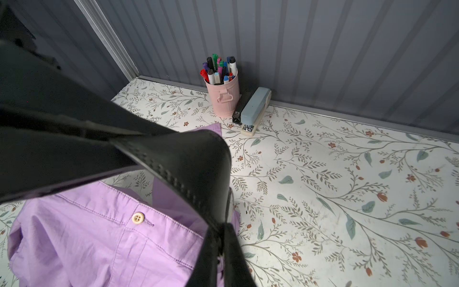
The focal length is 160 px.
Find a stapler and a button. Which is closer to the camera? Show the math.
Stapler: at (252, 113), depth: about 40.4 cm
Button: at (137, 217), depth: about 22.7 cm
Depths: 22.7 < 40.4
Answer: button
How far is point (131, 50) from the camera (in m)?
0.668
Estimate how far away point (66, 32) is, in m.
0.546
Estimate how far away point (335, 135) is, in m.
0.399
